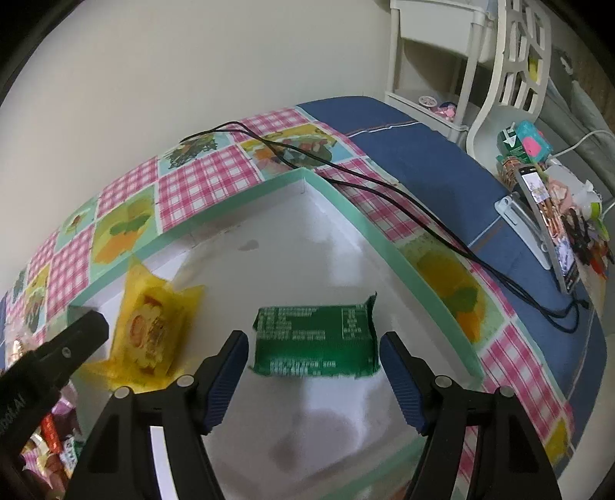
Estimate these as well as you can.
Input: Hey, how would you shift the yellow snack packet located at 154,318 so it ends up where the green packet located at 300,340 is? Use the camera's left/right, up/down and forward/back.
1. left 9.3 cm, down 1.0 cm, forward 0.7 cm
2. right 9.3 cm, down 1.0 cm, forward 0.7 cm
Output: 2. right 9.3 cm, down 1.0 cm, forward 0.7 cm
Input: Is the green packet located at 300,340 less wide than 2 cm?
1. No
2. Yes
Output: 1. No
